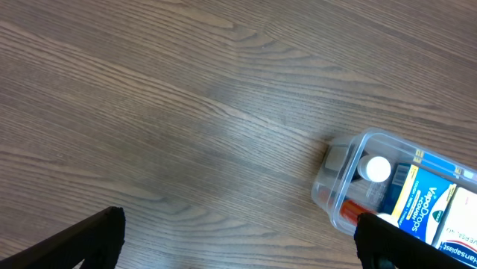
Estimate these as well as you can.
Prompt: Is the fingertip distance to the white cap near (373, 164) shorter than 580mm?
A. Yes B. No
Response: A

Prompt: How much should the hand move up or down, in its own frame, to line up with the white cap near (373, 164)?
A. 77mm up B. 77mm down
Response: B

